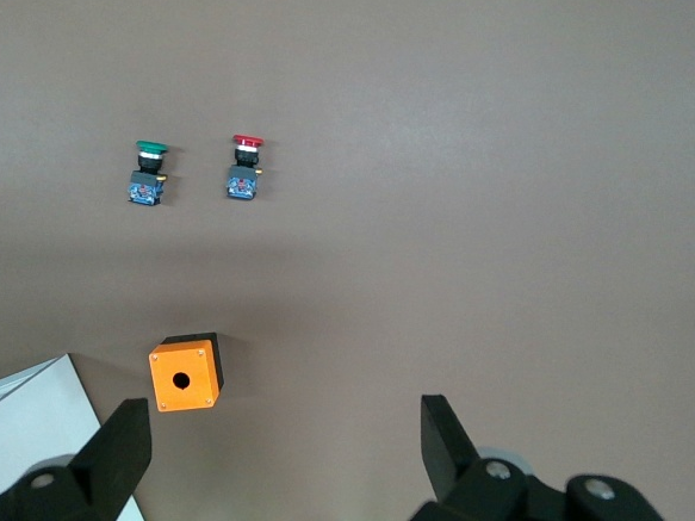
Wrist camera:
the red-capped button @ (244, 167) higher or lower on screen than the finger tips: higher
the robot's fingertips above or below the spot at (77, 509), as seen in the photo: above
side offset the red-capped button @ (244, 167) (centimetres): left 7.4
